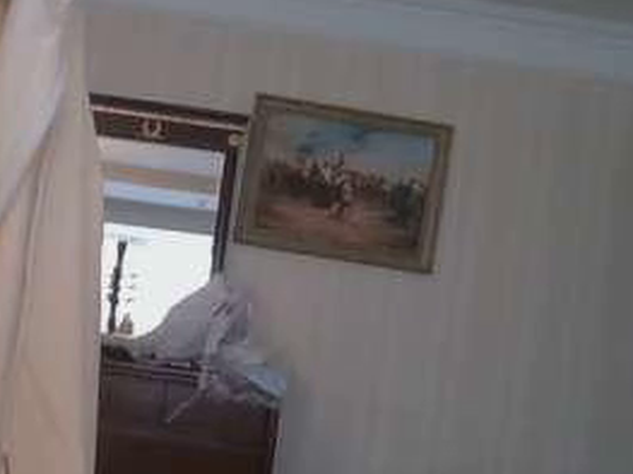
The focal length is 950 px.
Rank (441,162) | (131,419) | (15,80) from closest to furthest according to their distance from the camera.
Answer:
(15,80) → (131,419) → (441,162)

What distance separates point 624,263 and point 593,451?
767 mm

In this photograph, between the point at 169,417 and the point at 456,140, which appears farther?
the point at 456,140

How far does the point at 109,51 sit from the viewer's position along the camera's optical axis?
375.3 centimetres

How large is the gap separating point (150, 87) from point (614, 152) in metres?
1.900

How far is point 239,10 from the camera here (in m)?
3.869

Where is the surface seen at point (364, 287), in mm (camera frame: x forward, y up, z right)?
(3843, -205, 184)

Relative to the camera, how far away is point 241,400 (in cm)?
319.7

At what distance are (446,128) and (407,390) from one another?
106.4 cm

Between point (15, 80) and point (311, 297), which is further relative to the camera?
point (311, 297)

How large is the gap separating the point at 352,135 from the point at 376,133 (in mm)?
98

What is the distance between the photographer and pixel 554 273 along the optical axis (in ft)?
13.093

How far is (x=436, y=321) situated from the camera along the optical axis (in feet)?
12.739

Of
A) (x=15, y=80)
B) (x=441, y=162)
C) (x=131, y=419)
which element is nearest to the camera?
(x=15, y=80)

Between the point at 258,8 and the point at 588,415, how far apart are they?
209.9 centimetres

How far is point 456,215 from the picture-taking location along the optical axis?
3.942 meters

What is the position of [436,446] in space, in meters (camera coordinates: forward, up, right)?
(3.831, -0.835, 0.471)

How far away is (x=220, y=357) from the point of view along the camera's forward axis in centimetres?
321.6

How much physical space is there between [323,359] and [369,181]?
0.733 meters

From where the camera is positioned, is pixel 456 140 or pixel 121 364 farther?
pixel 456 140

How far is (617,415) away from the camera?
13.033 ft

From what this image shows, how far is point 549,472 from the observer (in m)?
3.899

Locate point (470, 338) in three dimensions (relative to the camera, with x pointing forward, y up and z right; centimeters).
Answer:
(390.1, -40.9, 60.4)
